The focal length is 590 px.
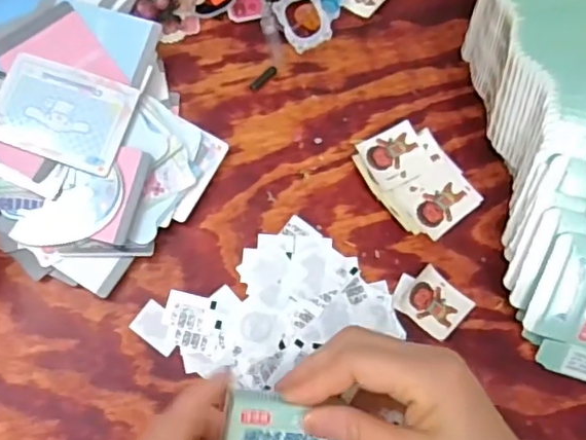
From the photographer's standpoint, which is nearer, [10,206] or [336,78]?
[10,206]

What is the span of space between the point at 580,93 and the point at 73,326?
0.341m

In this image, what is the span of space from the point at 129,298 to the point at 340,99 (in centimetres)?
19.9

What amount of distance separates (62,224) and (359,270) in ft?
0.637

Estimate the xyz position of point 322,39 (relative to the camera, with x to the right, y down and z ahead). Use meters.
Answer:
(0.019, -0.123, 0.423)

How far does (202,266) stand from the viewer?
1.249 feet

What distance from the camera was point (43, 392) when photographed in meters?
0.349

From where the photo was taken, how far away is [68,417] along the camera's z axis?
1.135 ft

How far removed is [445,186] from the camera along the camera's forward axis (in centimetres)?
40.4

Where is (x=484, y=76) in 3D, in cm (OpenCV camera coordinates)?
(12.0, -9.0, 40.1)

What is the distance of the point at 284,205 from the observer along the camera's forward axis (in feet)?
1.304

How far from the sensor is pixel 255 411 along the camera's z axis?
0.961 feet

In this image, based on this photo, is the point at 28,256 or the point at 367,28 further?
the point at 367,28

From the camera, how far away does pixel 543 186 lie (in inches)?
14.70

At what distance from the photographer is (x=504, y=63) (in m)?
0.385

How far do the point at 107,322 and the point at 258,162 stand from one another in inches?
5.78

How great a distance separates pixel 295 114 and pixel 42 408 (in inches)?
10.14

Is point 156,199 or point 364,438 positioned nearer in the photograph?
point 364,438

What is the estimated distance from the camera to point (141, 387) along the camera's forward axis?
35.5 cm

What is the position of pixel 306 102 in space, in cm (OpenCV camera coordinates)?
(0.8, -8.1, 42.0)

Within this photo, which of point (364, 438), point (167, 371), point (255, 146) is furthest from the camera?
point (255, 146)

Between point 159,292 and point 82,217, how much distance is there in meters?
0.069

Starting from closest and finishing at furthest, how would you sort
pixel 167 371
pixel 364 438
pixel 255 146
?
pixel 364 438, pixel 167 371, pixel 255 146
